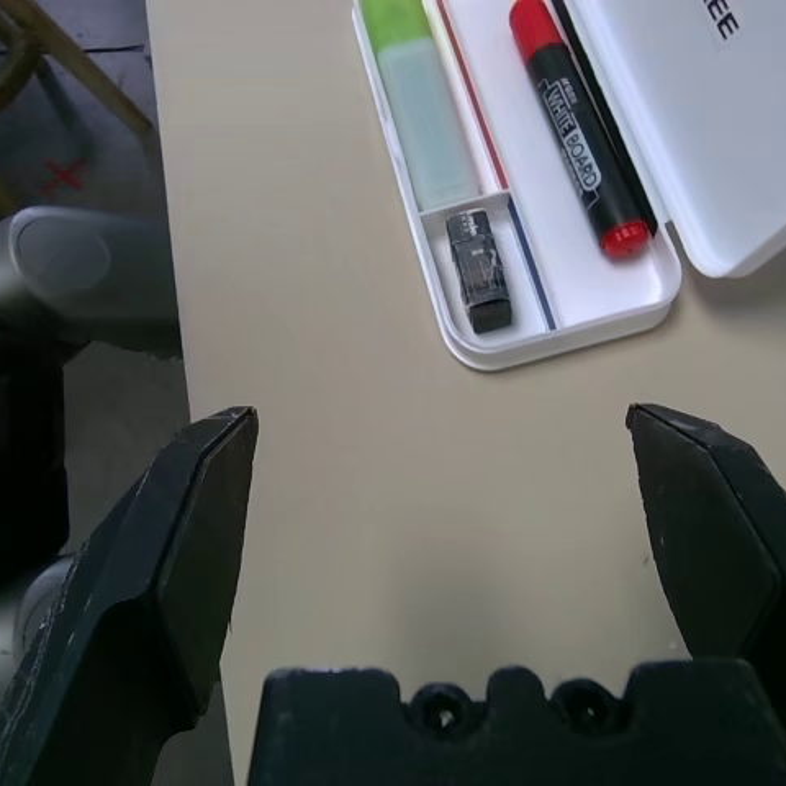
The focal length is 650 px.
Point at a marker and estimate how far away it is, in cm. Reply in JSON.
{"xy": [598, 180], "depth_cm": 23.7}
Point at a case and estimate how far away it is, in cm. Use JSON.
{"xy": [755, 126], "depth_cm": 19.6}
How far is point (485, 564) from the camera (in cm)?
21.4
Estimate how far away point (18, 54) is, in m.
1.198
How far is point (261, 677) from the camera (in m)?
0.209
